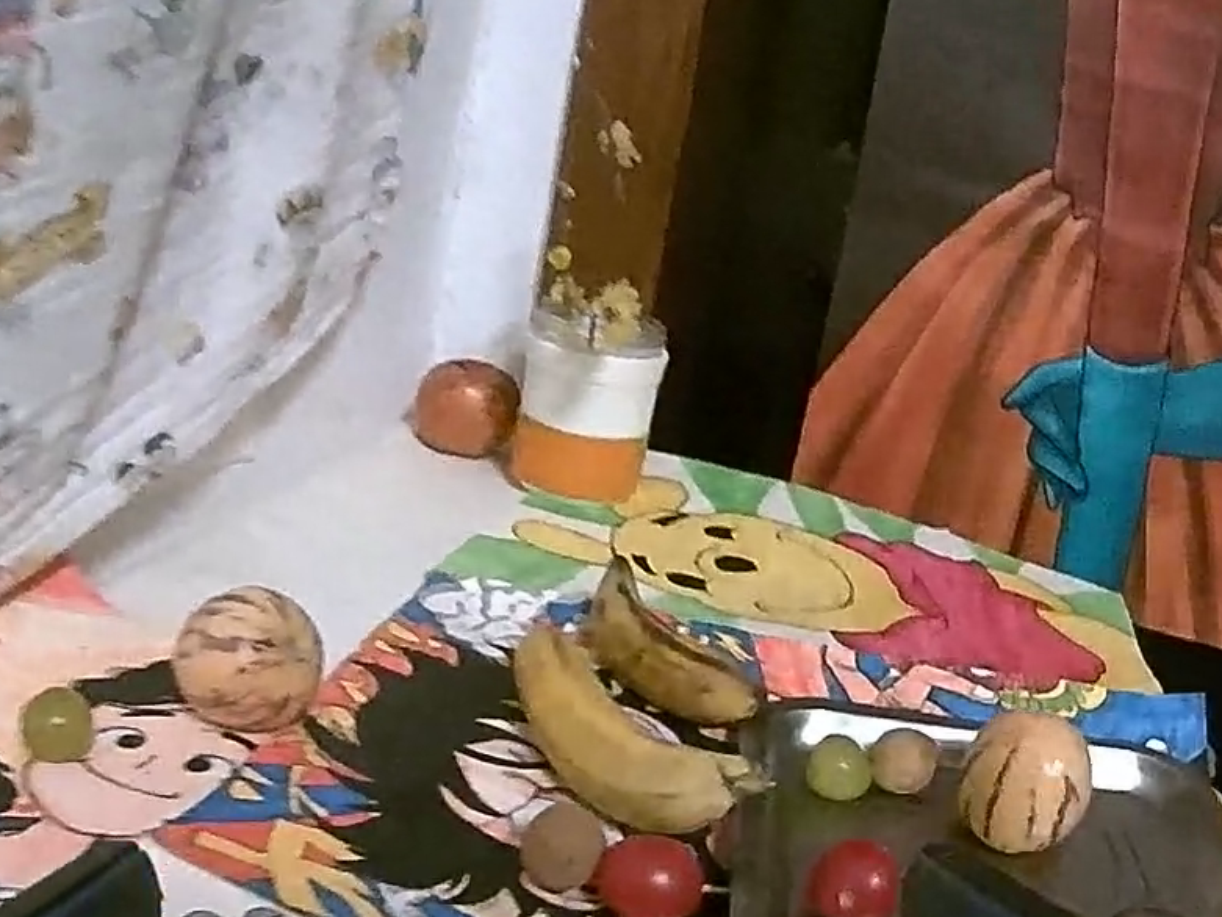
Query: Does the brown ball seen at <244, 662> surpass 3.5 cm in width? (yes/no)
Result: yes
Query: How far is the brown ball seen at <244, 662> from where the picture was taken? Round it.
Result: The brown ball seen at <244, 662> sits about 0.38 m away.
